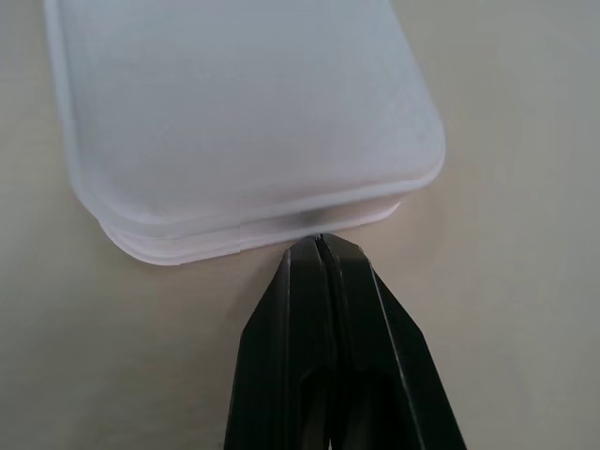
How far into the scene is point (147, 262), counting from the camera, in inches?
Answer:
Close to 3.7 inches.
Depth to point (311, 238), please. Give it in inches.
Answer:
It's roughly 3.0 inches from the lens.
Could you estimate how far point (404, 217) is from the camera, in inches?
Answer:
Maybe 4.4 inches.
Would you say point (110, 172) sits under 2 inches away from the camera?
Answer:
Nope.
